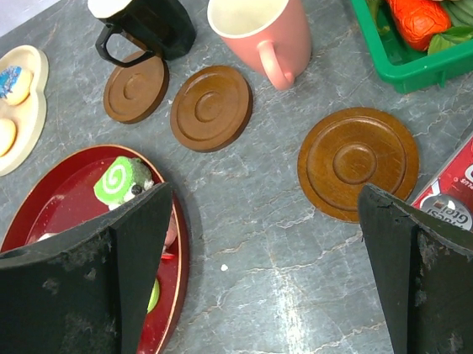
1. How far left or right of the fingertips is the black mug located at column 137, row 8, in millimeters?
Around 136 mm left.
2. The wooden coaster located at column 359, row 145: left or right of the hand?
The wooden coaster located at column 359, row 145? right.
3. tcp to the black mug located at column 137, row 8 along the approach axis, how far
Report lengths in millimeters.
267 mm along the approach axis.
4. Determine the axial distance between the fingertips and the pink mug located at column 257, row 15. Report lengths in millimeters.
That'd be 239 mm.
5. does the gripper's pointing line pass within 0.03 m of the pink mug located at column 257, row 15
nope
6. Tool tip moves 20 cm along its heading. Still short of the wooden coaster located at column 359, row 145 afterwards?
nope
